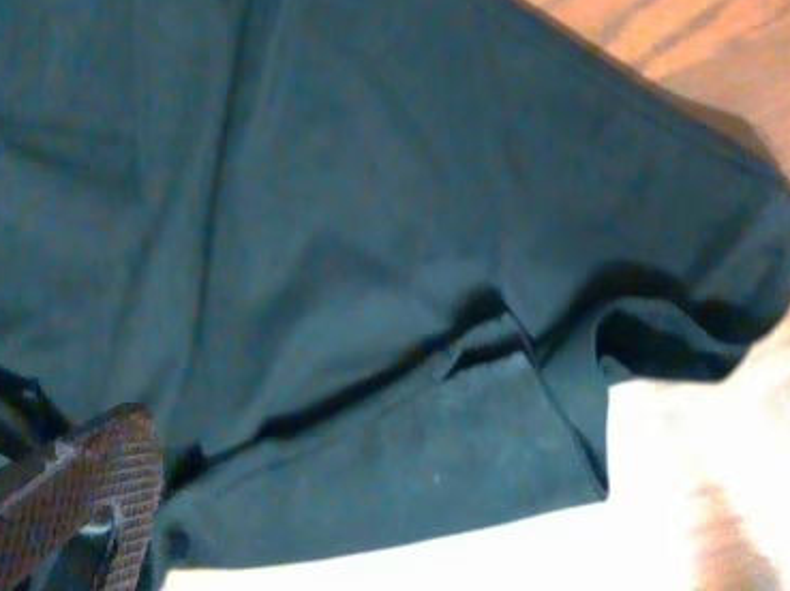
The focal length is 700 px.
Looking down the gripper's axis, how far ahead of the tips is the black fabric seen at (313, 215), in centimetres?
about 25.6 centimetres
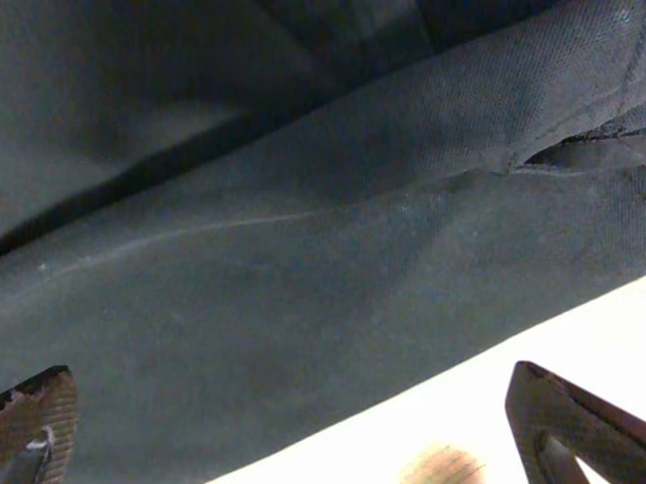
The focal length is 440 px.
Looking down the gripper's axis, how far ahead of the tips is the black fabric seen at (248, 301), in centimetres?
about 7.3 centimetres
